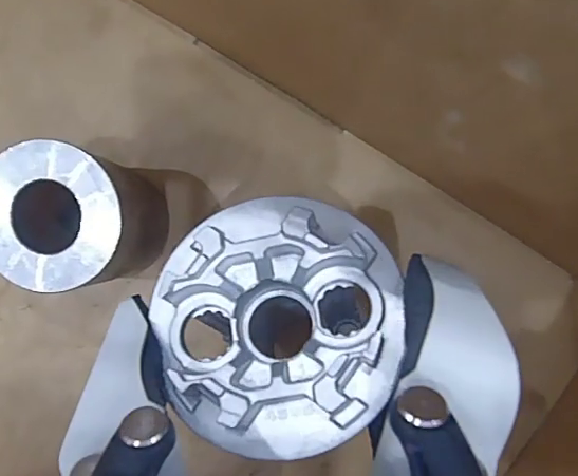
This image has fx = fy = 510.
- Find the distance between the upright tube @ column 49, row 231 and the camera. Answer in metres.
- Roughly 0.138m
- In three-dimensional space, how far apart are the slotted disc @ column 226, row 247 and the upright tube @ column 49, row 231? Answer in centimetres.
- Roughly 5.8cm
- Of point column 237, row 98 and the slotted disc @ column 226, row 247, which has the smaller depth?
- The slotted disc @ column 226, row 247
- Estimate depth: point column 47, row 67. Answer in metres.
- Roughly 0.178m
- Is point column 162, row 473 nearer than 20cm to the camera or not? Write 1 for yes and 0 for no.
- 1
